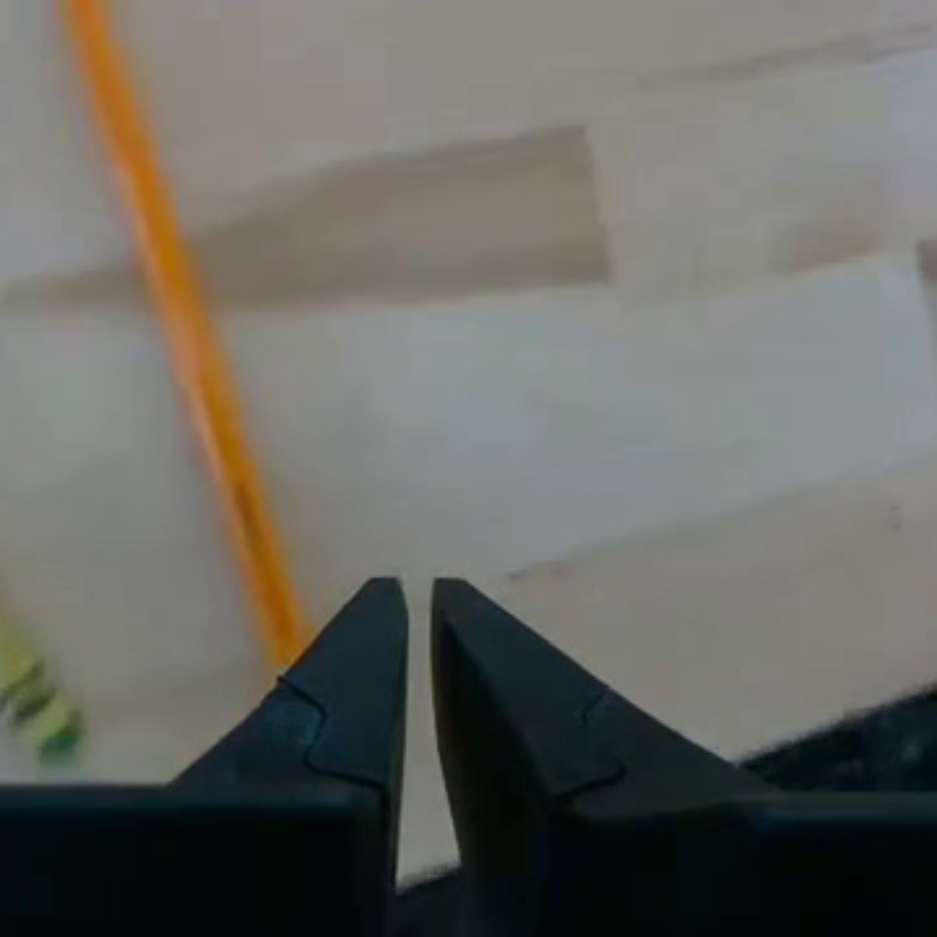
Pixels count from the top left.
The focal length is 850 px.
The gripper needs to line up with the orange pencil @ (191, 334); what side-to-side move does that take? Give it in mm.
Maybe 38 millimetres left.
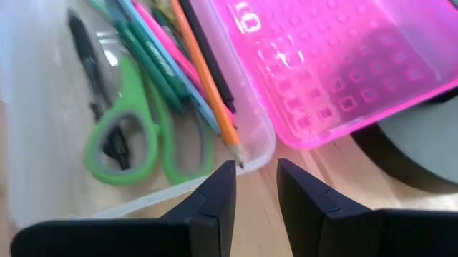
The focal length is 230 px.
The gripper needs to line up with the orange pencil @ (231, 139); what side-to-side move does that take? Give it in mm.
Maybe 12 millimetres left.
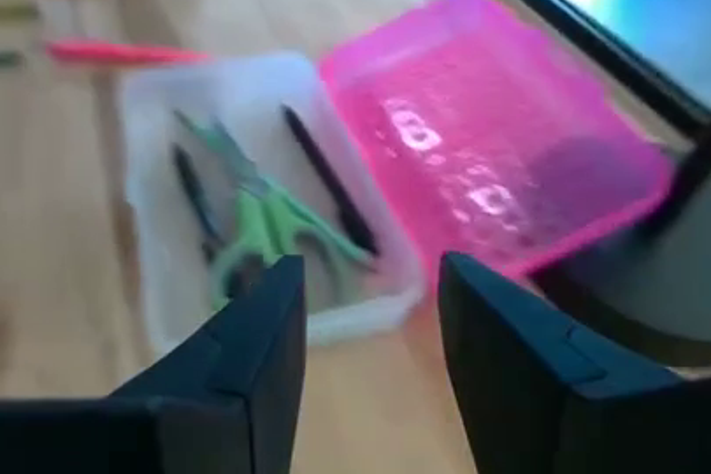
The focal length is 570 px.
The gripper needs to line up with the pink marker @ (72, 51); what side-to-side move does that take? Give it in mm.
Maybe 204 millimetres left.
